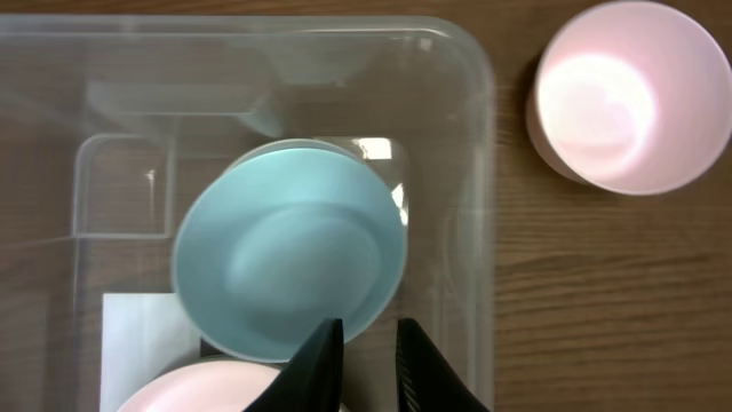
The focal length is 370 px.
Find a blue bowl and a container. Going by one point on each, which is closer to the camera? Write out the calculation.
Blue bowl: at (291, 247), depth ≈ 22.5 cm
Container: at (143, 97), depth ≈ 19.4 cm
Compare the depths: 19.4 < 22.5
Closer to the camera: container
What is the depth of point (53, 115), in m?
0.244
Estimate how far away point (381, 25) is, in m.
0.139
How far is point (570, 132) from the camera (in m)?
0.268
